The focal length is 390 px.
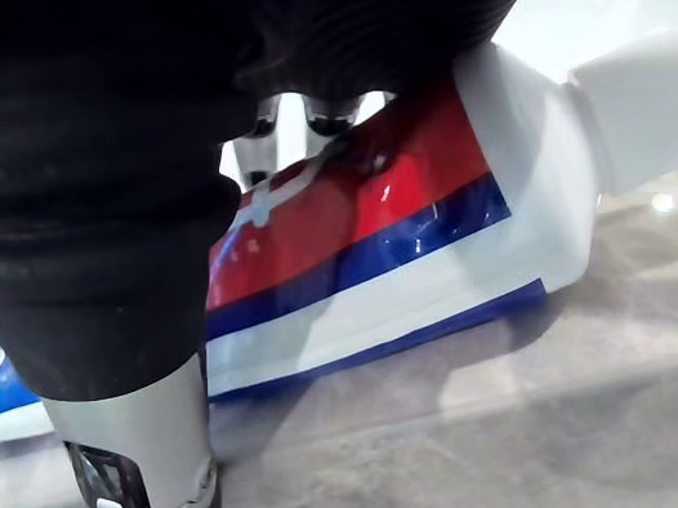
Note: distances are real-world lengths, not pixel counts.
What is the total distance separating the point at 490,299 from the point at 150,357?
0.231 feet

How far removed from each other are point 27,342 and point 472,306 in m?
0.086

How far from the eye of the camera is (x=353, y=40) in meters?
0.076

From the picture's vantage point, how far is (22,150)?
2.32 inches

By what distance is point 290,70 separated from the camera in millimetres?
83

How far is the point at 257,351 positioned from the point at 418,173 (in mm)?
59

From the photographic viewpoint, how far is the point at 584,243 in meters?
0.083

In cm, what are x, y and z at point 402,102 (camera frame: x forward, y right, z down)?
(9.9, 1.6, -3.7)

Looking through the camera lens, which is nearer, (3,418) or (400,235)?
(400,235)

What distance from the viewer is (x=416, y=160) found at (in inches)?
3.65

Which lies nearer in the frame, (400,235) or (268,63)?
(268,63)

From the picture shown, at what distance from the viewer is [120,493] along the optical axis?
80 mm

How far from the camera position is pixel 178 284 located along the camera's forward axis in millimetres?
69

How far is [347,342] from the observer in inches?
3.56

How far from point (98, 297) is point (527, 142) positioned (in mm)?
87

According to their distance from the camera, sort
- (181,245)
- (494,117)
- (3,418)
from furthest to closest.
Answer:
(3,418) → (494,117) → (181,245)

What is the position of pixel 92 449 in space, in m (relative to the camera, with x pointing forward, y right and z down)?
(0.076, -0.051, 0.040)

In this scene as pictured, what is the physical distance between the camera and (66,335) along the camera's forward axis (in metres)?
0.066

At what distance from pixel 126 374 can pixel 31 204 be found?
0.115 ft

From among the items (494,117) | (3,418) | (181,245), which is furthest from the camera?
(3,418)

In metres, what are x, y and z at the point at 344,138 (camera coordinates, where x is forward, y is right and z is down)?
(0.113, 0.002, -0.033)
